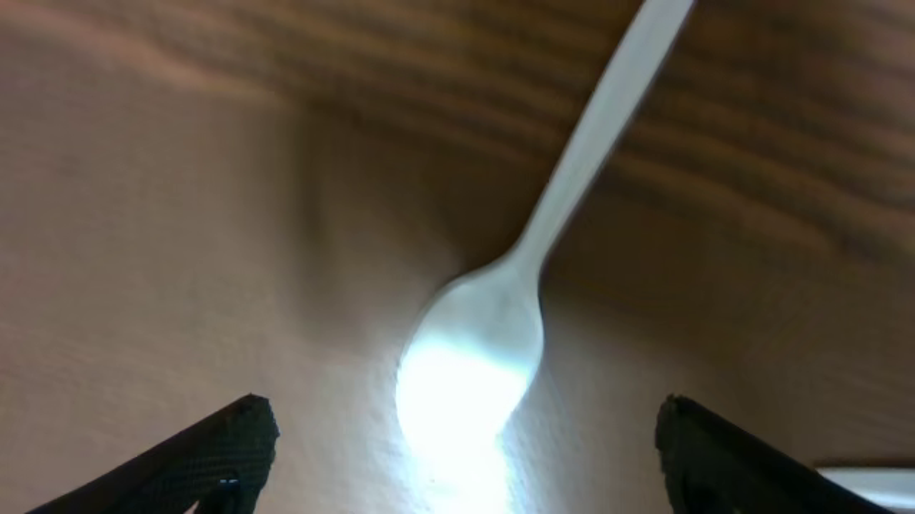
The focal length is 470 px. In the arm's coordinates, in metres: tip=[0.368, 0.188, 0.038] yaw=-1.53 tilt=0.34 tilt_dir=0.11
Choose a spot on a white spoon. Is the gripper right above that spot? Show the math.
White spoon: at (475, 350)
Where the gripper would land: (461, 350)
Gap right in the picture ≈ 0.004 m
Gap up in the picture ≈ 0.000 m
Picture right, in the arm's axes = (cos(yaw), sin(yaw)) = (cos(-1.53), sin(-1.53)) = (0.041, -0.999)
Picture up, in the arm's axes = (-sin(yaw), cos(yaw)) = (0.999, 0.041)
Move = gap right × picture right + gap up × picture up = 0.004 × (0.041, -0.999) + 0.000 × (0.999, 0.041) = (0.000, -0.004) m
Target = tip + move = (0.368, 0.188) + (0.000, -0.004) = (0.368, 0.184) m
Distance to move = √(0.000² + (-0.004)²) = 0.004 m
Lined up (within 0.02 m)? 0.004 < 0.02, so yes
